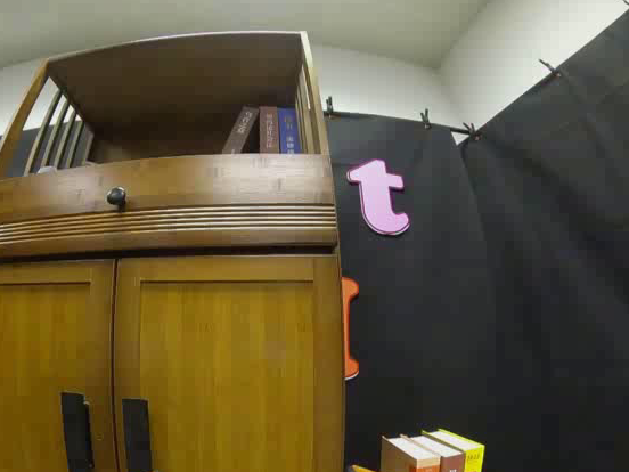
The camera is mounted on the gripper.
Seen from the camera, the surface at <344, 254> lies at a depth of 1.066 m.
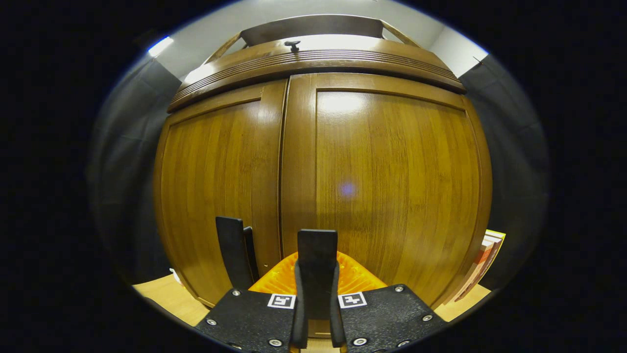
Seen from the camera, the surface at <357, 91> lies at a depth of 0.154 m.
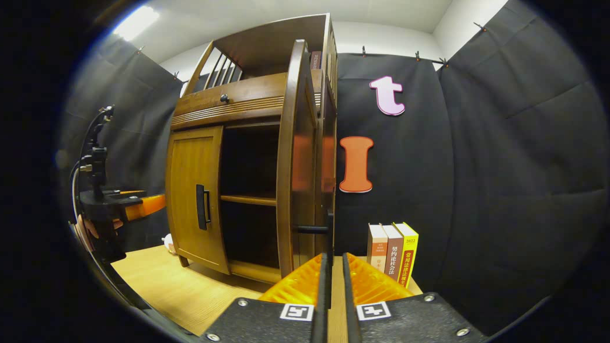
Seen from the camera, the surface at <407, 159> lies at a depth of 0.864 m.
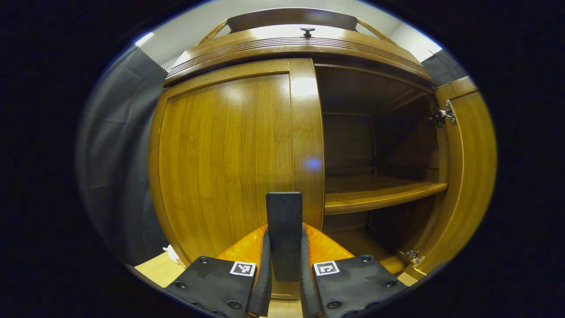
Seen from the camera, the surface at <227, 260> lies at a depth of 0.068 m.
